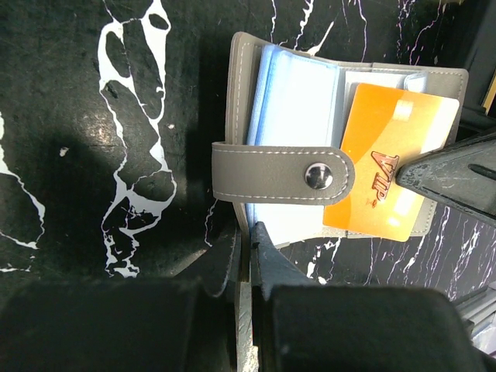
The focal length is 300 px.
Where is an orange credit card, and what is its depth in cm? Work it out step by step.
Pixel: (395, 125)
Edge pixels: (371, 234), (409, 91)
Apparent size = √((409 - 371)² + (234 - 91)²) = 148 px
Actual size ≈ 8.2 cm
Distance from the camera = focal length × actual size / apparent size = 300 × 8.2 / 148 = 16.6 cm
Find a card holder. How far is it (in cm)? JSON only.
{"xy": [236, 181], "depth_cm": 11.3}
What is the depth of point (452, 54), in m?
0.218
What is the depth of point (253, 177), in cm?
11.1
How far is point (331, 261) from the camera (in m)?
0.216
